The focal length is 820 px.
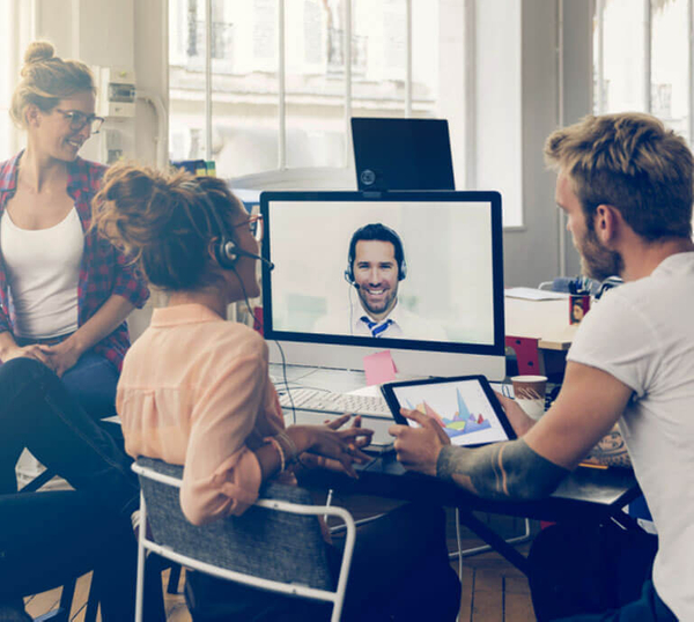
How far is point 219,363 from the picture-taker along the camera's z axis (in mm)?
1238

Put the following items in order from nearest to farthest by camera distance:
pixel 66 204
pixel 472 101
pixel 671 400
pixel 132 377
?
pixel 671 400 < pixel 132 377 < pixel 66 204 < pixel 472 101

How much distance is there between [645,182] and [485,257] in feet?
1.73

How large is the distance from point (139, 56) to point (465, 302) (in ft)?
6.13

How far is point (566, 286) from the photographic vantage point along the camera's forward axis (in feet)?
12.4

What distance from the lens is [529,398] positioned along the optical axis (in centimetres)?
161

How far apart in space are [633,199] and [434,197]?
23.3 inches

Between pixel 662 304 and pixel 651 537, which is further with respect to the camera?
pixel 651 537

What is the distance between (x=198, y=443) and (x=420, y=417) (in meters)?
0.43

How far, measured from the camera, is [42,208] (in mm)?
2441

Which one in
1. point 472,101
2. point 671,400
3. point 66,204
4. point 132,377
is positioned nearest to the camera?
point 671,400

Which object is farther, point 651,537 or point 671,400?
point 651,537

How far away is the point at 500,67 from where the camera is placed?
196 inches

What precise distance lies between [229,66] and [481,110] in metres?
2.08

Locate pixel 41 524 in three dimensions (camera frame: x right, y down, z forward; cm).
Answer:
(-58, 41, 156)

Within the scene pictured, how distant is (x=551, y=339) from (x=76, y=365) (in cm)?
136

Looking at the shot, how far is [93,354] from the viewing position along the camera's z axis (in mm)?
2449

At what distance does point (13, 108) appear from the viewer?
2396 mm

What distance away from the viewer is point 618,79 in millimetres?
5531

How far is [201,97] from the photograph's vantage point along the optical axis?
3.38 meters

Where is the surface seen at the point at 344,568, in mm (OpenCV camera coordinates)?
(-4, 370, 1181)

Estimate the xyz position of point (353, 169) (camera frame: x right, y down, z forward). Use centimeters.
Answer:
(3, -70, 406)
